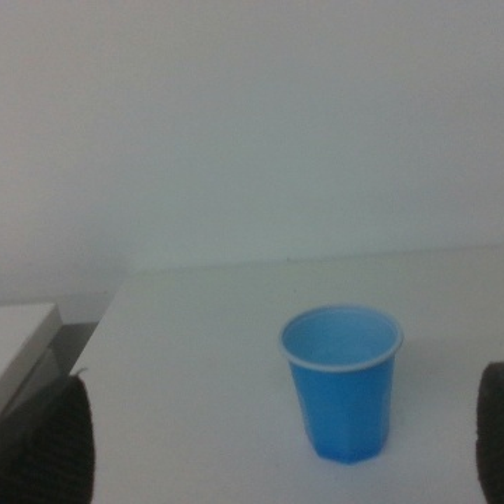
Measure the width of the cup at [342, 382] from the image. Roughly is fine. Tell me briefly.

Measured across, the cup at [342, 382] comes to 5 cm.

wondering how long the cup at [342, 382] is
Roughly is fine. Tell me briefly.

The estimate for the length of the cup at [342, 382] is 9 cm.

